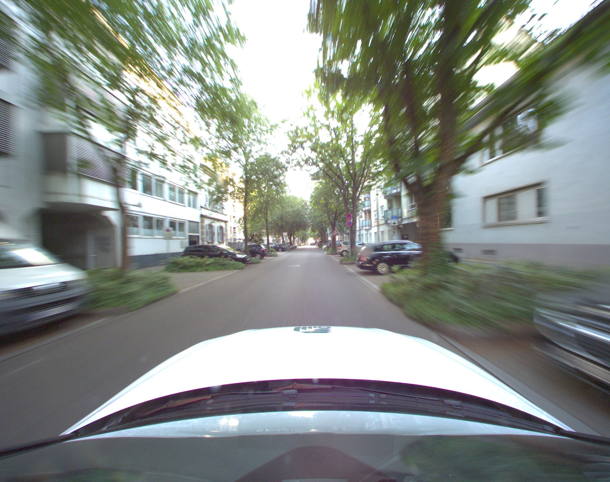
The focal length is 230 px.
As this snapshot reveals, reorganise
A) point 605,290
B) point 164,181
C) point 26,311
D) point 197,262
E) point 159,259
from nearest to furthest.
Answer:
point 605,290, point 26,311, point 164,181, point 197,262, point 159,259

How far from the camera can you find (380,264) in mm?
10106

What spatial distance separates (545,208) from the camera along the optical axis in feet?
27.6

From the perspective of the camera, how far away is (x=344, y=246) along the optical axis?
23.2 meters

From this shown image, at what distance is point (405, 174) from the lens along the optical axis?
5.44m

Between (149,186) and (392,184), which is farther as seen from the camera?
(149,186)

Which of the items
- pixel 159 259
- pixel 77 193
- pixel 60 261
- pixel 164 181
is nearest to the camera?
pixel 60 261

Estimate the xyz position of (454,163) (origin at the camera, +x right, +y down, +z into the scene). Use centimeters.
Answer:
(290, -150, 455)

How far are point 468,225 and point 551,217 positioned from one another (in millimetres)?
4398

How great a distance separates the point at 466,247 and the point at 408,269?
9.50m

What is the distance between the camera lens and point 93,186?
10.6 meters

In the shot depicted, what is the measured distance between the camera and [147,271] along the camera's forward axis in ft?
24.8

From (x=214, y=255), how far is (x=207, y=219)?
33.6 feet

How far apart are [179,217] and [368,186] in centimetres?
1579

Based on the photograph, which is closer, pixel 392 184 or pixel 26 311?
pixel 26 311

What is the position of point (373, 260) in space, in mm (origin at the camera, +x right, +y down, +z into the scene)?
(2868, 935, 10171)

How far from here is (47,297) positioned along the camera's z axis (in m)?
3.99

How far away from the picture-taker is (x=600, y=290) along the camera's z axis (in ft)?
7.48

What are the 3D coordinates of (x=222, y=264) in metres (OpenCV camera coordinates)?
(-5.43, 1.52, 14.21)

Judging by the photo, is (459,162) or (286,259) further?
(286,259)

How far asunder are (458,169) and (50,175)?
1513 cm

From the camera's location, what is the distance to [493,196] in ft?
36.4

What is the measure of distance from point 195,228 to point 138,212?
24.8 ft
